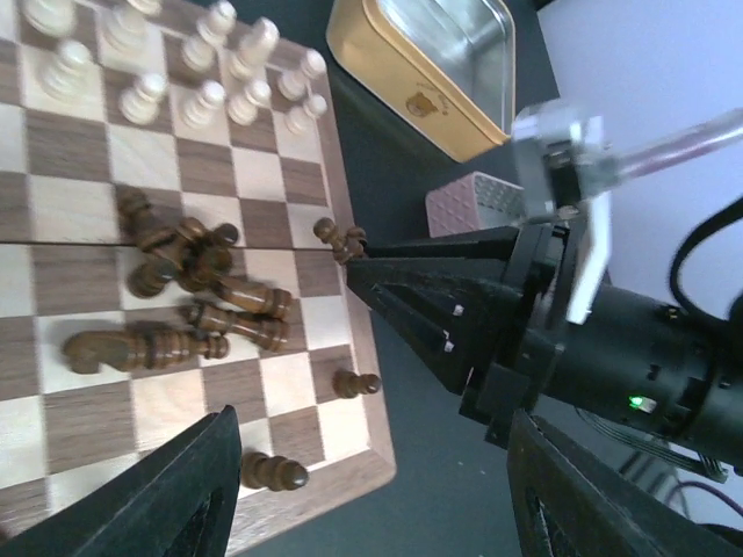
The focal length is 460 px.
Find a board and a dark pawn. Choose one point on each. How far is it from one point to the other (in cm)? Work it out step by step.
Board: at (73, 429), depth ~ 17.3 cm
Dark pawn: at (261, 470), depth ~ 20.1 cm
Difference in the image plane ~ 7.1 cm
Depth difference = 20.1 - 17.3 = 2.8 cm
Total distance = sqrt(difference in the image plane**2 + depth difference**2) = sqrt(7.1**2 + 2.8**2) = 7.6 cm
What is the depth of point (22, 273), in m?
0.172
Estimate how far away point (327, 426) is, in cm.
25.2
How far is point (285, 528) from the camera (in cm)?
22.2
